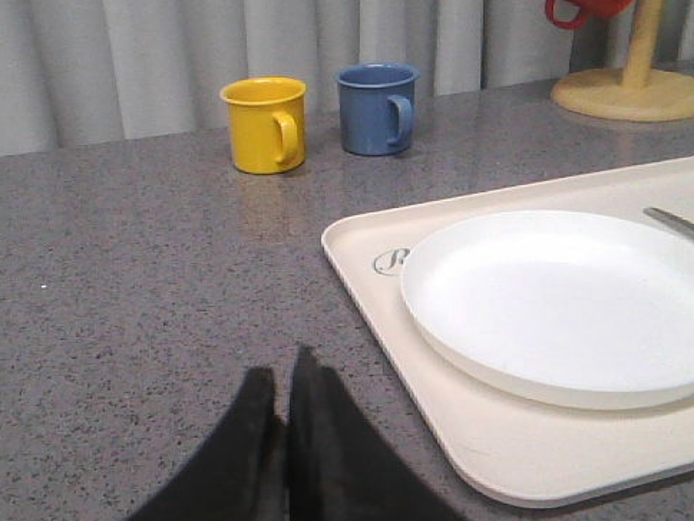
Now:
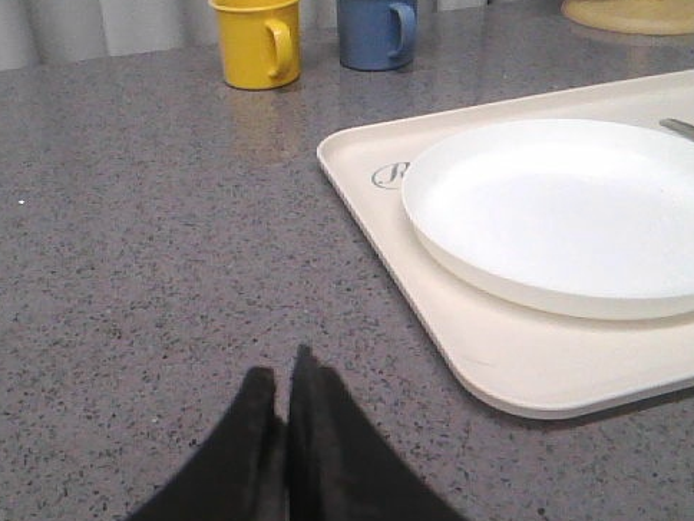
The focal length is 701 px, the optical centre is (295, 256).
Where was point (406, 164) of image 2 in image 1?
[405, 251]
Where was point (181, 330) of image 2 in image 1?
[194, 416]
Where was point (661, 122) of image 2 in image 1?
[645, 211]
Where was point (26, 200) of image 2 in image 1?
[48, 284]
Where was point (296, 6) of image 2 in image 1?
[301, 99]
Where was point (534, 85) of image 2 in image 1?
[525, 171]
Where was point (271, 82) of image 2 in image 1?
[278, 167]
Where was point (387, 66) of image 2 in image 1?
[387, 152]
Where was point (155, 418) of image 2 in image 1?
hidden
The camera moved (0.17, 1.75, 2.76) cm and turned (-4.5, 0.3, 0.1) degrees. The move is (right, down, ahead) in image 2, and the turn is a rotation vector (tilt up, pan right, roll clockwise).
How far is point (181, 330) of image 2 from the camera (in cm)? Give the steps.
Match in image 1: (194, 416)
Lens distortion: small
With the camera's turn undone = (194, 416) rotated by (4.5, -0.3, -0.1) degrees = (192, 359)
Shift in y = 359 − 330 = 29 px
Pixels from centre = 359 − 256 = 103 px
Depth = (focal length × move down − pixels from centre × move ahead) / shift = (701 × 1.75 − 103 × 2.76) / 29 = (1226.75 − 284.28) / 29 = 942.47 / 29 = 32.5 cm
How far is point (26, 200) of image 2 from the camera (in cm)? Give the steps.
Match in image 1: (48, 284)
Lens distortion: small
With the camera's turn undone = (48, 284) rotated by (4.5, -0.3, -0.1) degrees = (44, 229)
Shift in y = 229 − 200 = 29 px
Pixels from centre = 229 − 256 = -27 px
Depth = (focal length × move down − pixels from centre × move ahead) / shift = (701 × 1.75 − (-27) × 2.76) / 29 = (1226.75 − (-74.52)) / 29 = 1301.27 / 29 = 44.9 cm
